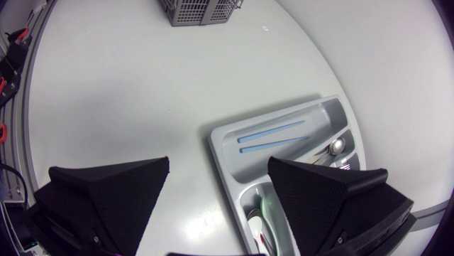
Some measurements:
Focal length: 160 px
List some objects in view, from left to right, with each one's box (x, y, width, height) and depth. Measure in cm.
gray plastic basket: [160, 0, 83, 26]; 25.6 cm
gray cutlery tray: [209, 95, 152, 161]; 24.7 cm
white spoon: [248, 216, 22, 40]; 20.4 cm
metal spoon: [248, 209, 28, 47]; 20.2 cm
metal spoon: [313, 137, 32, 27]; 32.1 cm

